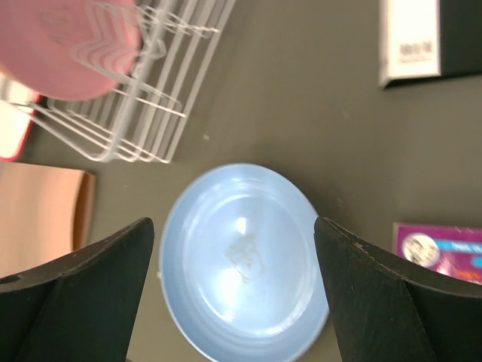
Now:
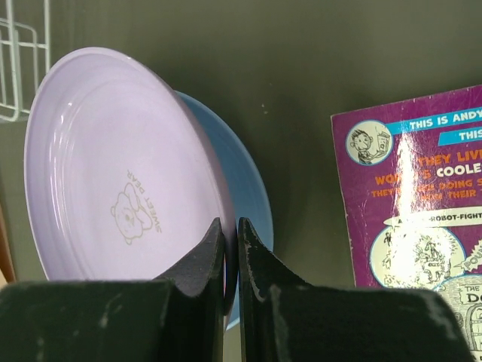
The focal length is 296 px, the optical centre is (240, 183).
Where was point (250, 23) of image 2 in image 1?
[343, 142]
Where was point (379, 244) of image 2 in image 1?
hidden
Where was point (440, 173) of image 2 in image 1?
hidden
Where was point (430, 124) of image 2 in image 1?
[468, 249]
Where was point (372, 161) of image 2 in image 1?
[420, 264]
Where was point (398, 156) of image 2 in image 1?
[442, 266]
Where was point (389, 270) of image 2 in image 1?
hidden
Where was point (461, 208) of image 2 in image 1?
out of view
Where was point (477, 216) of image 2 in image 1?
out of view
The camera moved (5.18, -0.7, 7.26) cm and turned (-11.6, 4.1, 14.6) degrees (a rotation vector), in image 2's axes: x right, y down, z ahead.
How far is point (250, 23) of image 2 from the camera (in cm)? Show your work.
Same point in image 1: (343, 142)
Lens distortion: small
With the camera's turn undone = (343, 142) rotated by (11.6, -4.1, -14.6) degrees = (303, 57)
Parallax in x = 303 - 250 = 53 px
Pixels from centre = 303 - 240 = 63 px
Depth = (focal length × move right - pixels from centre × move ahead) / parallax = (296 × 5.18 - 63 × 7.26) / 53 = (1533.28 - 457.38) / 53 = 1075.9 / 53 = 20.3 cm
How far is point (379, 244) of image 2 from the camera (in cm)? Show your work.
Same point in image 1: hidden, so can't triangulate
Depth ≈ 15.9 cm
